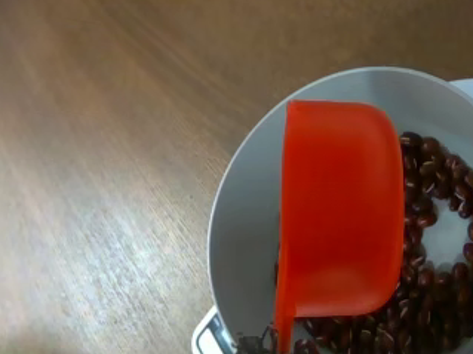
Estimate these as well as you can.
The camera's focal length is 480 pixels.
The white bowl at (427, 105) and the scoop at (341, 168) are 9.2 centimeters apart.
The physical length of the scoop comes to roughly 5.0 centimeters.
The photo places the white bowl at a depth of 18.6 centimeters.
